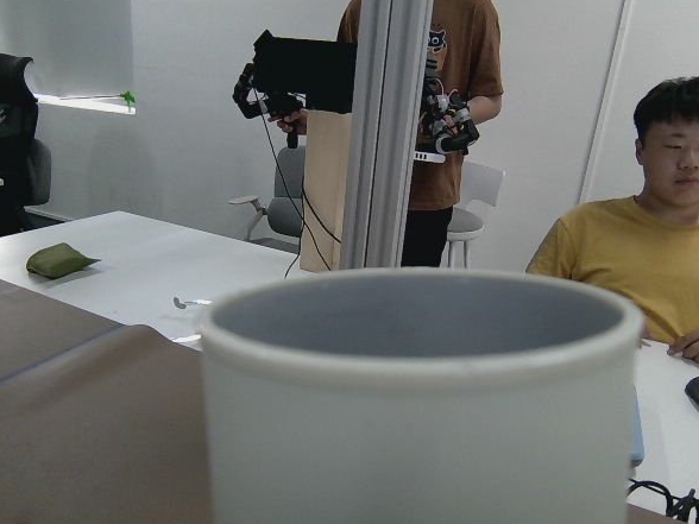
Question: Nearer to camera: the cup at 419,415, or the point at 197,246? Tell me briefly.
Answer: The cup at 419,415, it seems.

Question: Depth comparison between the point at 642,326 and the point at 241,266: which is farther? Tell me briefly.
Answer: The point at 241,266 is deeper.

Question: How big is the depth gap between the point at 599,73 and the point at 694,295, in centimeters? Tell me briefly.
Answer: My estimate is 96.1 cm.

